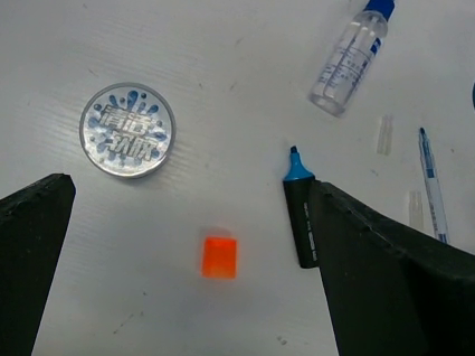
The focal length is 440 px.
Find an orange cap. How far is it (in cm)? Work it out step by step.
Pixel: (219, 249)
Edge pixels: (218, 277), (220, 237)
Size in the image = √((220 − 218)² + (277 − 237)²) = 40 px
Physical size ≈ 3.1 cm
Distance = focal length × physical size ÷ size in the image = 440 × 3.1 ÷ 40 = 34.1 cm
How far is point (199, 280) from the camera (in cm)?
35.2
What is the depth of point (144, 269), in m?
0.35
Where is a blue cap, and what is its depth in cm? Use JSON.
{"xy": [380, 2], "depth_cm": 37.1}
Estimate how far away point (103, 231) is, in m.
0.35
